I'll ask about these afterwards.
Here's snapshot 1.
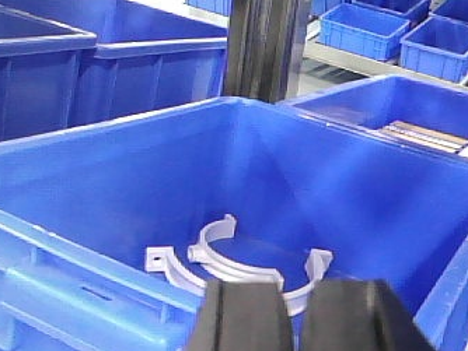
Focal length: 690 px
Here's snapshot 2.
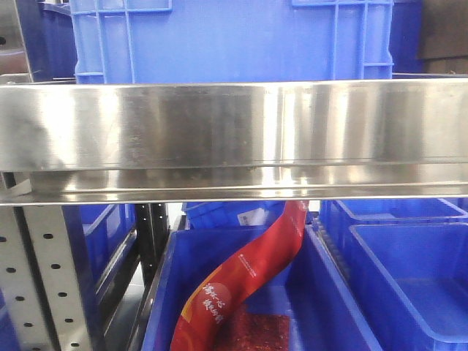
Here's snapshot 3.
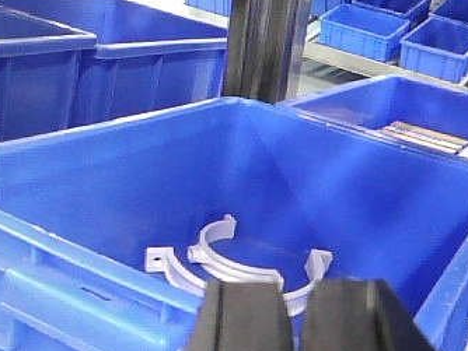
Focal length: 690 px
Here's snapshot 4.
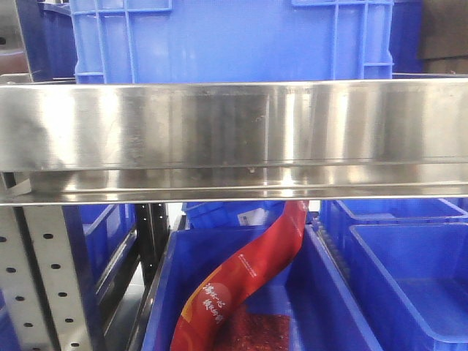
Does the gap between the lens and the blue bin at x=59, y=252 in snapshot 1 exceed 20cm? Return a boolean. True
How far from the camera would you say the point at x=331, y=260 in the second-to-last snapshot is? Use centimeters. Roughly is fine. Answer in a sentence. The estimated depth of the point at x=331, y=260 in the second-to-last snapshot from the camera is 73cm.
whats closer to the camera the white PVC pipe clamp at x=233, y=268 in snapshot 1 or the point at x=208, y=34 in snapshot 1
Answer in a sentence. When the white PVC pipe clamp at x=233, y=268 in snapshot 1 and the point at x=208, y=34 in snapshot 1 are compared by distance to the camera, the closer is the white PVC pipe clamp at x=233, y=268 in snapshot 1.
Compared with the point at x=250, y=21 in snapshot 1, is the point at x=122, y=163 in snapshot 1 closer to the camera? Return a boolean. True
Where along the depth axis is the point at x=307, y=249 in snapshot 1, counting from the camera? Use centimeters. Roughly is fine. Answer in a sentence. In camera coordinates, the point at x=307, y=249 in snapshot 1 has a depth of 75cm.
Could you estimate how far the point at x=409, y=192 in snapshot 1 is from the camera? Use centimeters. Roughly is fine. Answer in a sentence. The camera depth at the point at x=409, y=192 in snapshot 1 is 68cm.
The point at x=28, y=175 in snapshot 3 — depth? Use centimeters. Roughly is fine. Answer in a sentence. The point at x=28, y=175 in snapshot 3 appears at a camera distance of 51cm.
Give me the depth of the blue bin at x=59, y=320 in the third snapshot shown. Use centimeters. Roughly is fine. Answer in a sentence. The image puts the blue bin at x=59, y=320 in the third snapshot shown at a depth of 36cm.
